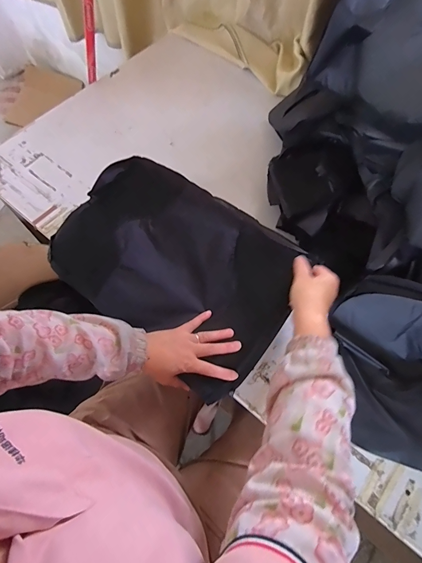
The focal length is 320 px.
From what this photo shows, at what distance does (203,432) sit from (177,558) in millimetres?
775

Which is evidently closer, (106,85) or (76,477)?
(76,477)

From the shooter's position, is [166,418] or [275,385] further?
[166,418]

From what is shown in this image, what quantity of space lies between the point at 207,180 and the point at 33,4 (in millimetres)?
1816

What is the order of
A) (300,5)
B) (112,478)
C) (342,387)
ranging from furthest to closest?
(300,5)
(342,387)
(112,478)

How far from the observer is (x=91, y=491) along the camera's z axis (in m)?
0.282

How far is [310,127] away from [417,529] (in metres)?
0.672

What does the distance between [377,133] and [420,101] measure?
6.6cm

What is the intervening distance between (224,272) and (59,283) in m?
0.700

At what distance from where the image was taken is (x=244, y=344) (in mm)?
540

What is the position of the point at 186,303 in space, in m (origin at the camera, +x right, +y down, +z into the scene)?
(-0.044, 0.039, 0.578)

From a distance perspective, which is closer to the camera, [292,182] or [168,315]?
[168,315]

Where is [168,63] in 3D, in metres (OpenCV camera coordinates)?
(-0.121, -0.622, 0.917)

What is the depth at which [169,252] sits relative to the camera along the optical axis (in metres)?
0.577

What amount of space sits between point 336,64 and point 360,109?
0.095 meters

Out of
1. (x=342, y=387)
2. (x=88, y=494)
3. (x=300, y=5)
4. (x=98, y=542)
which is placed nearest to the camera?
(x=98, y=542)

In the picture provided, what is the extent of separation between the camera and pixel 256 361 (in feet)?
1.824

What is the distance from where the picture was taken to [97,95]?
2.832 ft

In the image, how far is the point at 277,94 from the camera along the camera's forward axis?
85.3 cm

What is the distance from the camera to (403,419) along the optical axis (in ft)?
1.710

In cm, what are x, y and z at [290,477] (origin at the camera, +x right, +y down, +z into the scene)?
(7.4, 18.4, 30.3)

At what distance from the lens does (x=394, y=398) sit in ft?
1.774

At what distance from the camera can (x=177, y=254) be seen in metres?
0.578
